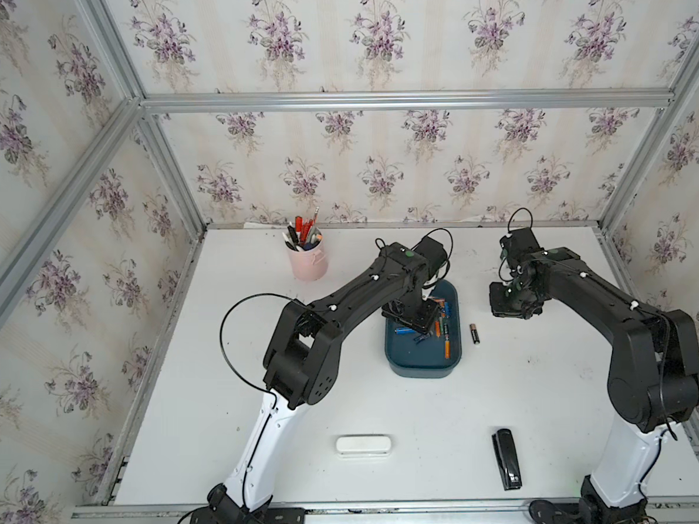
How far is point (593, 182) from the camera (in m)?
1.18
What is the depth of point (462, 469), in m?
0.82
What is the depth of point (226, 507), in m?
0.64
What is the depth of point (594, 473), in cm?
65.9
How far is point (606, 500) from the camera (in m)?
0.64
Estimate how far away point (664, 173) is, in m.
1.04
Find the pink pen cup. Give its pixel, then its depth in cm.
(313, 263), 103.9 cm
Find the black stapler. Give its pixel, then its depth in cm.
(506, 452), 80.7 cm
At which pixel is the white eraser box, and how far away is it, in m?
(356, 445), 0.809 m
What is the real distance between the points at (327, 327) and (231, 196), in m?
0.76
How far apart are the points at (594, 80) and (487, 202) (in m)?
0.40
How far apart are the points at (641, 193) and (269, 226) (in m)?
1.03
